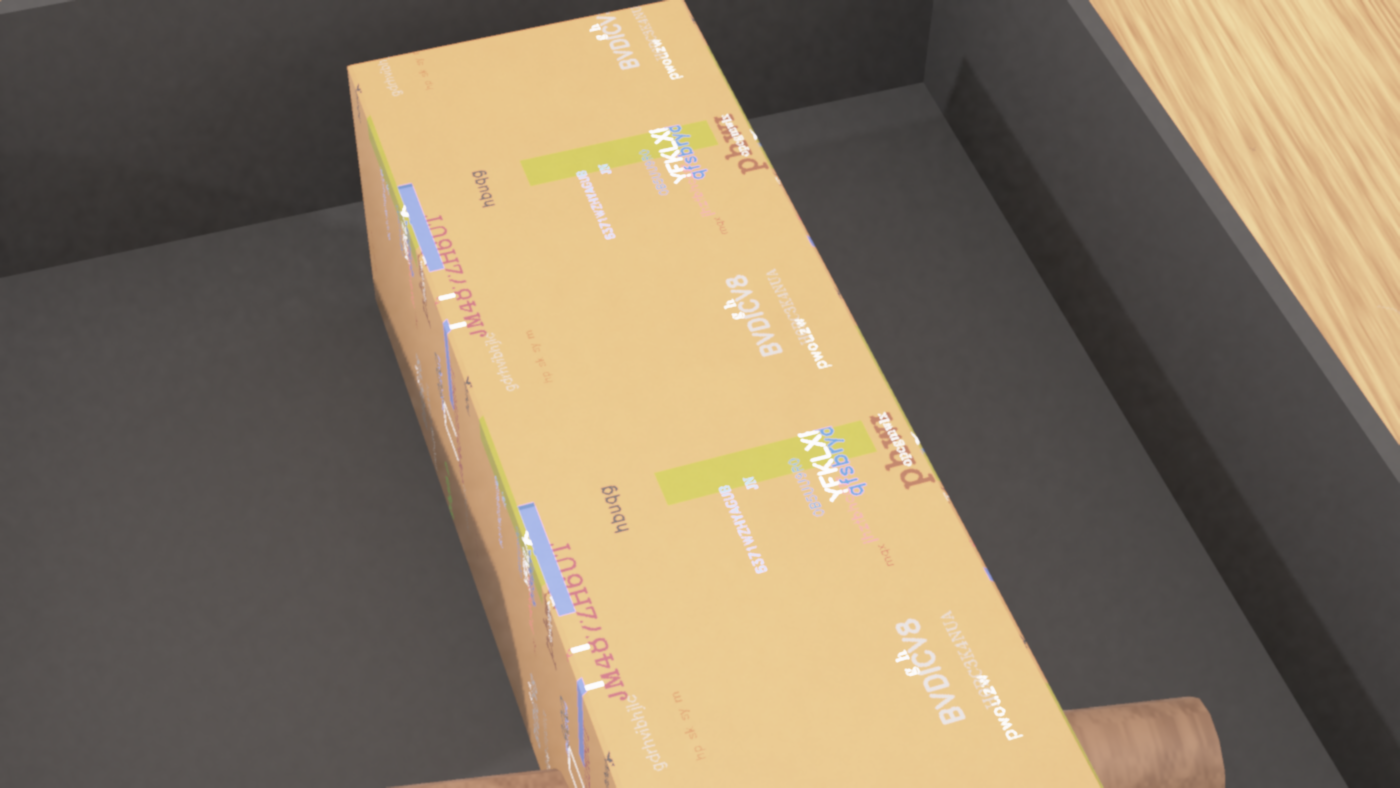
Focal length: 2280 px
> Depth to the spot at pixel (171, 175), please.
507mm
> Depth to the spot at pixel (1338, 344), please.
512mm
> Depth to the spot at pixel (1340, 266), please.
528mm
